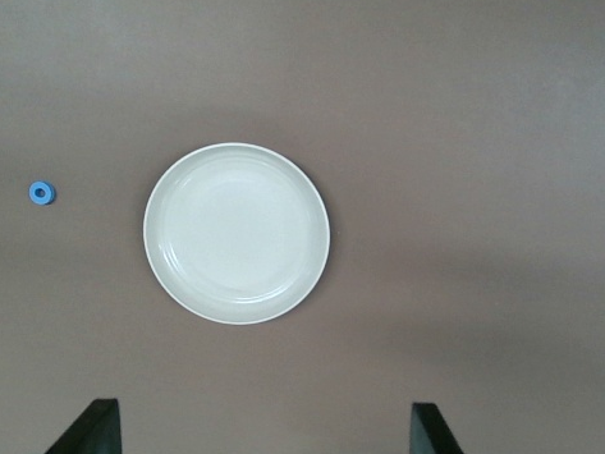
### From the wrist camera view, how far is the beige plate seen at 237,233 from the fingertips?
39 cm

